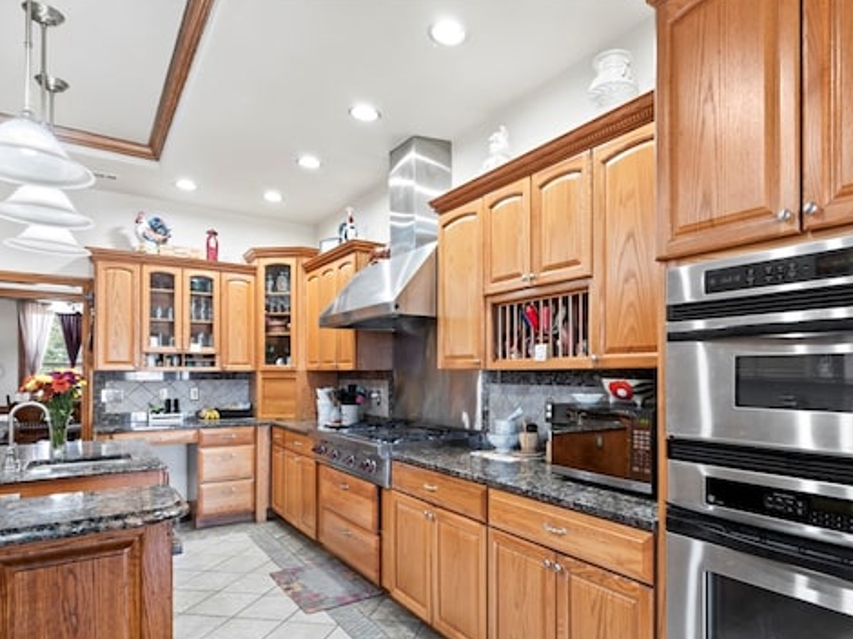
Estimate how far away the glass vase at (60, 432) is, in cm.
294.9
